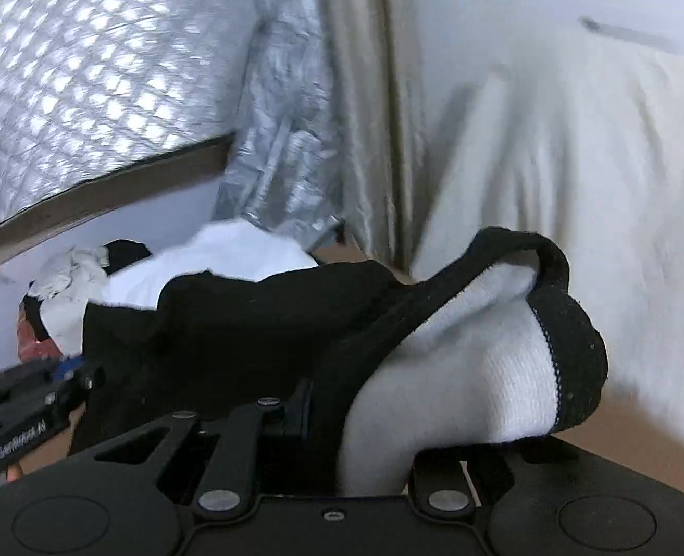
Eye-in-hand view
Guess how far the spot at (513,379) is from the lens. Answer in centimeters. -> approx. 6.6 cm
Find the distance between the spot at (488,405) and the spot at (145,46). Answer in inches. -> approx. 38.5 in
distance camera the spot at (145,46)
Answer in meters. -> approx. 0.710 m
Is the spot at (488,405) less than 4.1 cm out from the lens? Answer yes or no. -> no
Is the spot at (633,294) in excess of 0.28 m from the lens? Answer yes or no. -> yes
